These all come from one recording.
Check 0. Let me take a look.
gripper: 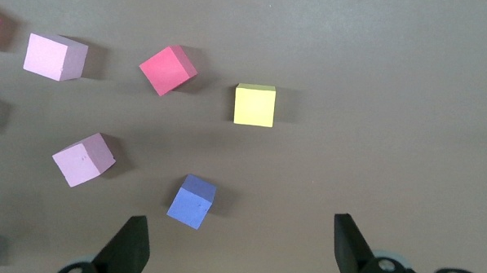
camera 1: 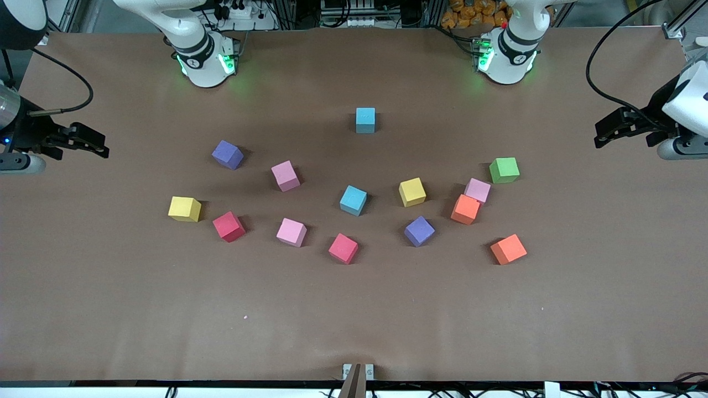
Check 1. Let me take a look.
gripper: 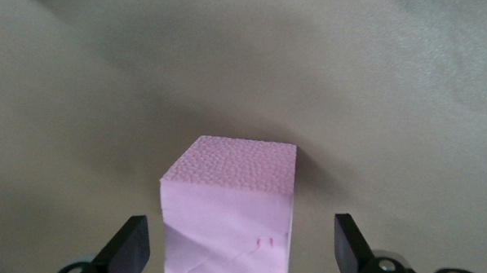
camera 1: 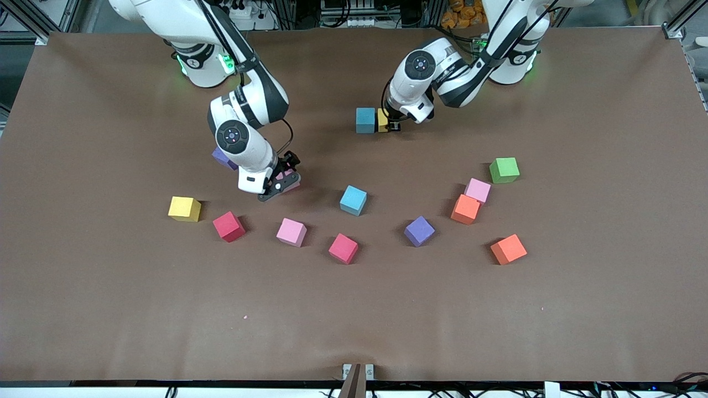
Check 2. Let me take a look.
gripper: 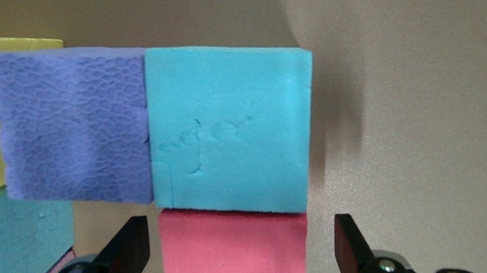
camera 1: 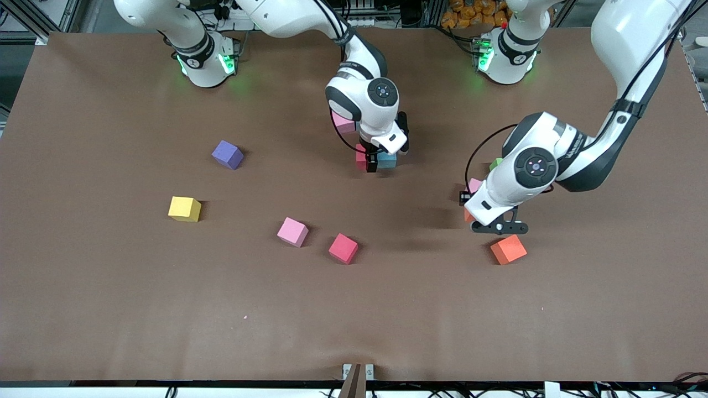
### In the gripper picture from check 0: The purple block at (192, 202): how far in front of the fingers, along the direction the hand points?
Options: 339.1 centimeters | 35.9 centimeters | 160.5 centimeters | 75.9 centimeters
35.9 centimeters

